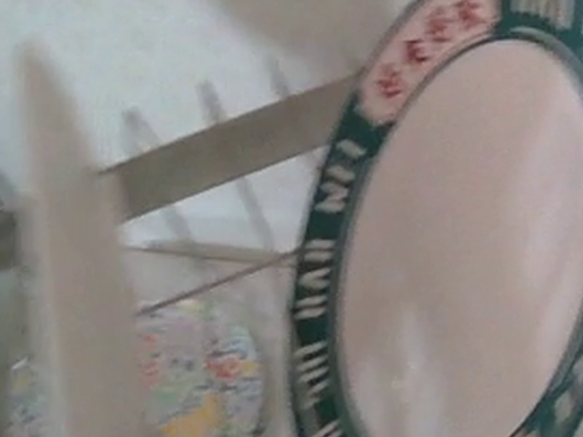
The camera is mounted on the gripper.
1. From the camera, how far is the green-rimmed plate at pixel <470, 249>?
24.3 cm, roughly.
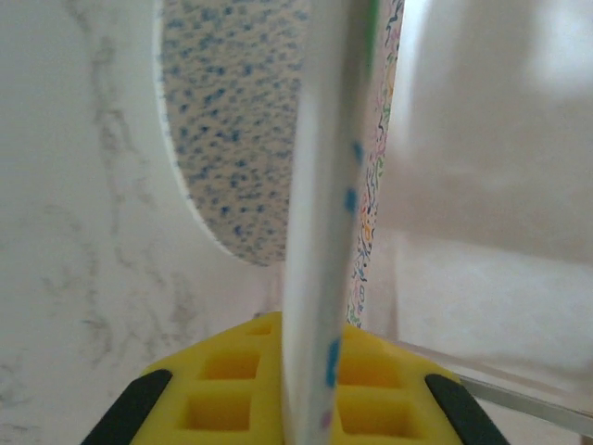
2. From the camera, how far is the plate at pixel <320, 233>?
5.2 cm, roughly.
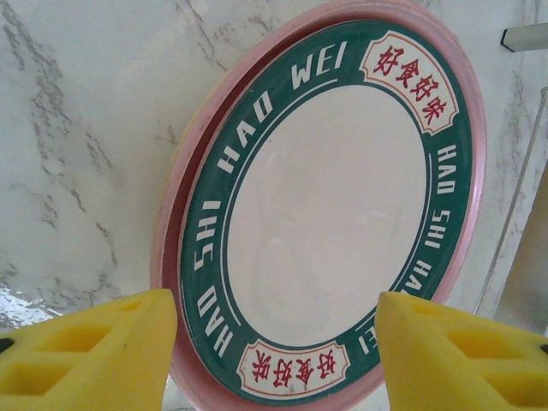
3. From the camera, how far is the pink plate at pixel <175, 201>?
10.2 cm, roughly.
